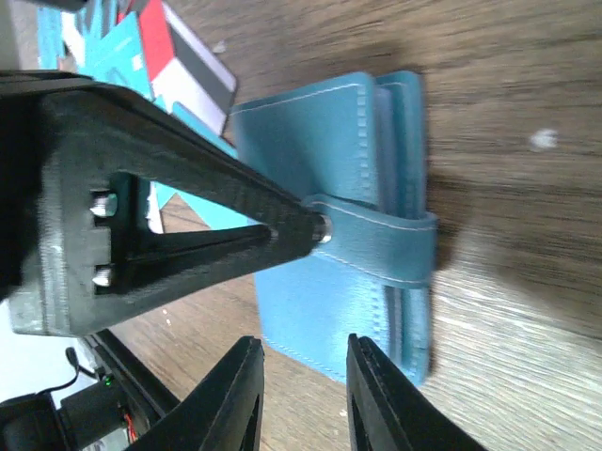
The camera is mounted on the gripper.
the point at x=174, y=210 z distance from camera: 245 millimeters
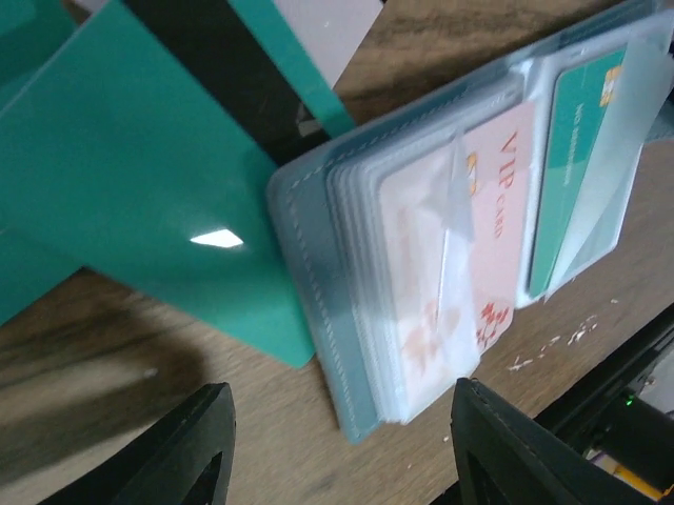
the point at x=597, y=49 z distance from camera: 114 millimeters
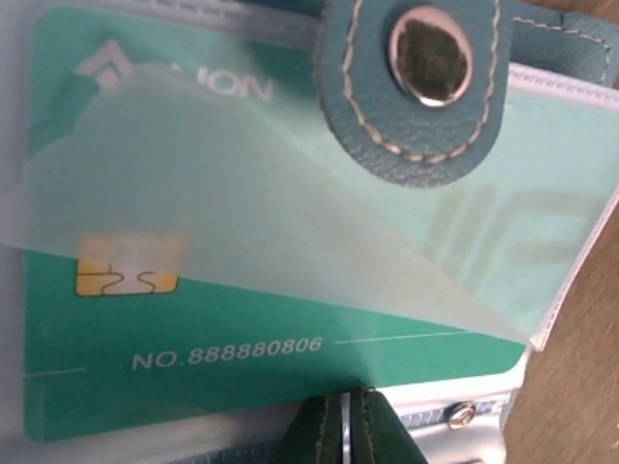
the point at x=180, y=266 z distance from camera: 64 millimeters
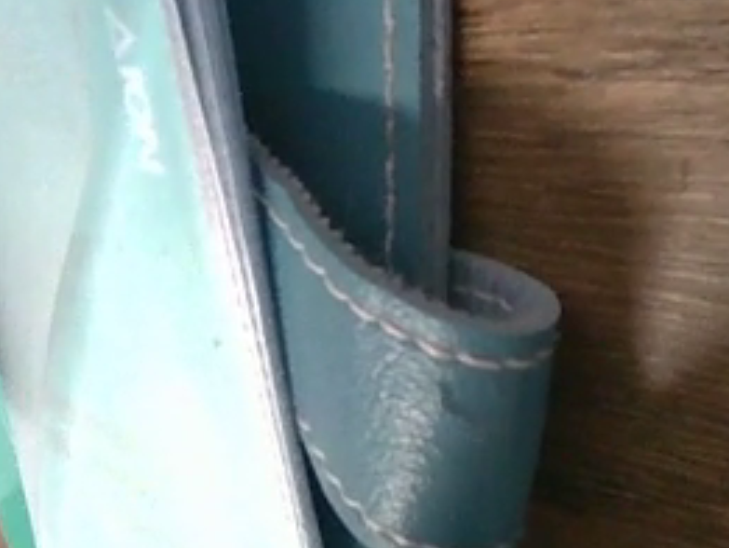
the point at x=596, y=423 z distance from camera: 80 millimeters
